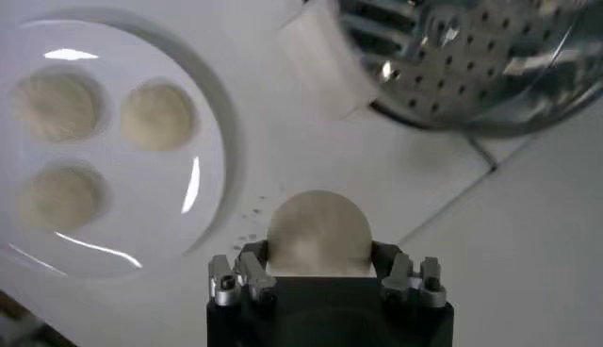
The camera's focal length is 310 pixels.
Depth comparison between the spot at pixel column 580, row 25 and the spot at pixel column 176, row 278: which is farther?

spot at pixel column 176, row 278

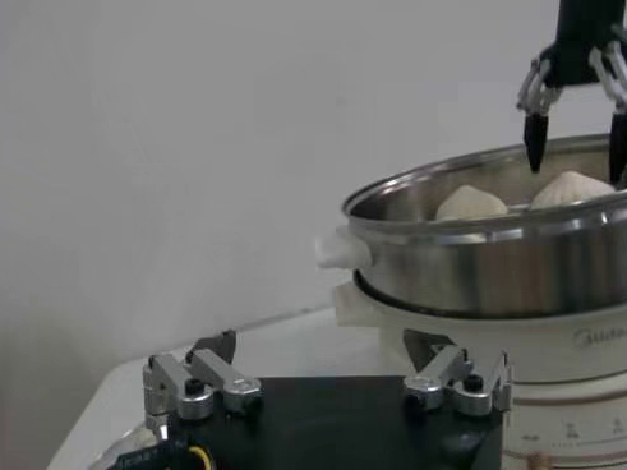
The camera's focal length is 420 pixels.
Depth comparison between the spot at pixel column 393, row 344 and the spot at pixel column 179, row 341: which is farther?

spot at pixel column 179, row 341

